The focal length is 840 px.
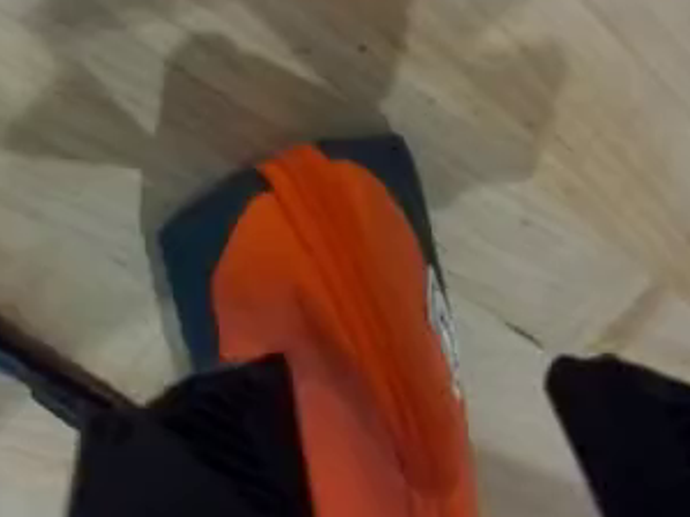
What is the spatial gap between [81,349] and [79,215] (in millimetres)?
51

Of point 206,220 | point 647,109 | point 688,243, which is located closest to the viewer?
point 206,220

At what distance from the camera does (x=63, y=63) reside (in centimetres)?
20.0

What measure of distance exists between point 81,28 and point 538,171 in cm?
15.4

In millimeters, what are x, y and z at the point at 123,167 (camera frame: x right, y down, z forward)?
(-60, -25, 224)

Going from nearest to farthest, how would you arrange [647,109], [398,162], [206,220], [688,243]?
[206,220]
[398,162]
[647,109]
[688,243]

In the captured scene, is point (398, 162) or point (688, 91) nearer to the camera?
point (398, 162)

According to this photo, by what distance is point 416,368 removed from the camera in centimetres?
21.0

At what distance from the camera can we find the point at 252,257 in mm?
214

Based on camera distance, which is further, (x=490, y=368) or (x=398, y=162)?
(x=490, y=368)

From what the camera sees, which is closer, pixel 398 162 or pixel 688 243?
pixel 398 162

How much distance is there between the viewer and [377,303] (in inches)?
8.18

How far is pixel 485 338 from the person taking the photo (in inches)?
12.96

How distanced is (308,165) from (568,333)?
0.561ft

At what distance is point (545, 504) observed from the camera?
17.00 inches

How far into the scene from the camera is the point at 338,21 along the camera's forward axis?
0.22m

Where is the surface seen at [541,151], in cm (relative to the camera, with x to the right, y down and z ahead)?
(6.1, -3.3, 28.0)

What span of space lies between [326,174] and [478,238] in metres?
0.10

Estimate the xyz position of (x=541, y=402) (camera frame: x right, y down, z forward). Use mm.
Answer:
(82, 62, 370)

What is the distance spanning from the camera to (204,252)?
0.22 meters

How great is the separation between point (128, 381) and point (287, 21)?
128mm

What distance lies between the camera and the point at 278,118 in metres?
0.23

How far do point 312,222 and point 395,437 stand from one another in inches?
2.23
